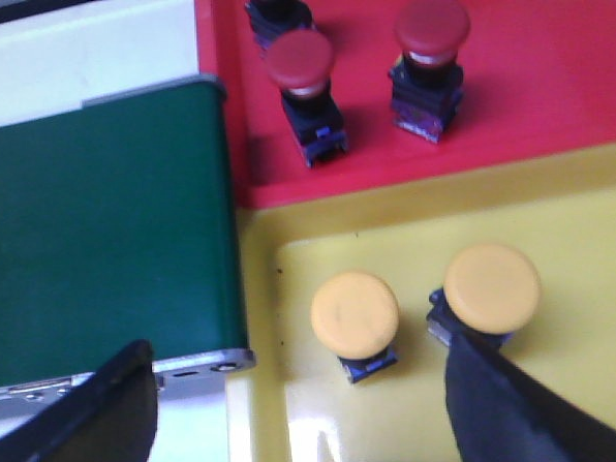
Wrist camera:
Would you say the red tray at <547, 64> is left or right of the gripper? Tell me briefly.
Right!

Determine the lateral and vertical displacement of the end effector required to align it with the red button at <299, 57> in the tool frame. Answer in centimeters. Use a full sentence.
The gripper should go 0.3 cm to the left and 6.5 cm up.

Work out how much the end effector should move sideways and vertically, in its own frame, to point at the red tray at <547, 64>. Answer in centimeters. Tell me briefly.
It's 15.7 cm to the right and 5.8 cm up.

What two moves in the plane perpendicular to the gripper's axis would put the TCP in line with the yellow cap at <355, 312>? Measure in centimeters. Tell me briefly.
Move 2.1 cm to the right and 3.5 cm down.

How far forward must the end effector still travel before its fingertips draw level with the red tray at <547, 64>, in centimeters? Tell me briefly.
About 25.3 cm along the axis.

